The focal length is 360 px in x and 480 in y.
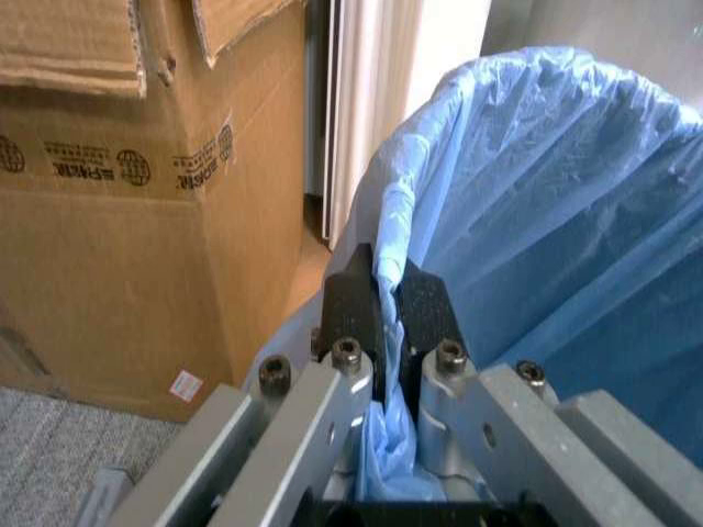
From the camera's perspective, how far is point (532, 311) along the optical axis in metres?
0.235

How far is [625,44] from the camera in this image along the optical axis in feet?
1.578

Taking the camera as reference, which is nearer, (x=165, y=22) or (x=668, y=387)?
(x=668, y=387)

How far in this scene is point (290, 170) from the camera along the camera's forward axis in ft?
1.759

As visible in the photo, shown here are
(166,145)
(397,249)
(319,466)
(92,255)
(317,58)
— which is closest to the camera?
(319,466)

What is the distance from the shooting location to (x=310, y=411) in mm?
73

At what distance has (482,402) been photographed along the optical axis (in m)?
0.075

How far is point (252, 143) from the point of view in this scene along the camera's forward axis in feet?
1.270

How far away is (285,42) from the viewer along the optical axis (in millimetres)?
440

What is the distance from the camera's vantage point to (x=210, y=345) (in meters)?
0.396

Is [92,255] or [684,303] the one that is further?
[92,255]

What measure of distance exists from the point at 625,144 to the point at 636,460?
0.153 meters

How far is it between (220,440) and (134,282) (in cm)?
33.7

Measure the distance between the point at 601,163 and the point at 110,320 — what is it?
44.5 cm

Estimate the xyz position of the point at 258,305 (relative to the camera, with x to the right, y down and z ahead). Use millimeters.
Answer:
(-120, 41, 474)

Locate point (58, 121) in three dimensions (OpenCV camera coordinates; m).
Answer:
(-0.221, -0.081, 0.269)

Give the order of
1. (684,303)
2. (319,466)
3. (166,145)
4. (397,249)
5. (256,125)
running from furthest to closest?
(256,125)
(166,145)
(684,303)
(397,249)
(319,466)

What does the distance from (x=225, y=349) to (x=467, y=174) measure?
0.315 meters

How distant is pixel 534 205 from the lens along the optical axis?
0.650ft

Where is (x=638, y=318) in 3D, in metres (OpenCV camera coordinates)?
(0.171, 0.024, 0.210)

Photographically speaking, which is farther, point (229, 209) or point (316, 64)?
point (316, 64)

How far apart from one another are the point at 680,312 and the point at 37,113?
1.422 feet

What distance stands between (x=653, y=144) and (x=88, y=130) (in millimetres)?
362
